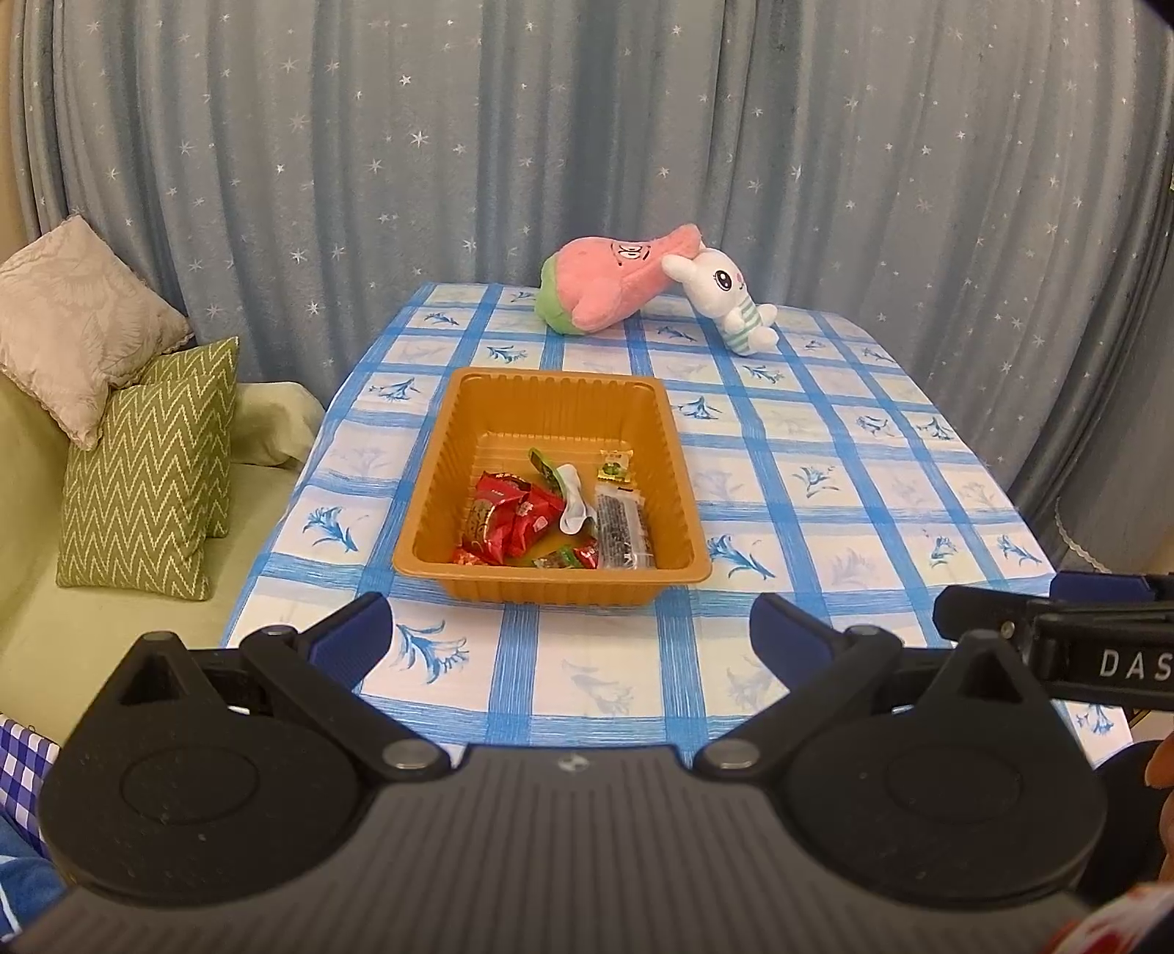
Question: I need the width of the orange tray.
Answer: My estimate is 21.6 centimetres.

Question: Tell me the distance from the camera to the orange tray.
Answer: Estimated at 44.2 centimetres.

